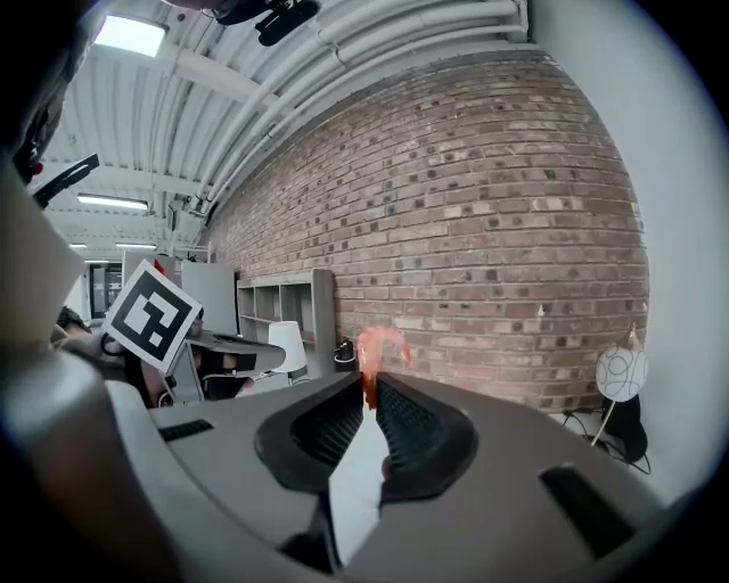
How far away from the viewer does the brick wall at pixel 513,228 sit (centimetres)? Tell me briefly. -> The brick wall at pixel 513,228 is at a depth of 46.1 centimetres.
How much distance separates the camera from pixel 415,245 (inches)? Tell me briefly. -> The distance between the lens and pixel 415,245 is 25.0 inches.
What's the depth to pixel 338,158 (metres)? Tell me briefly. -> Pixel 338,158 is at a depth of 0.812 metres.
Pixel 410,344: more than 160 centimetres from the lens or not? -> No
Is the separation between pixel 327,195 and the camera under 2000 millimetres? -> Yes
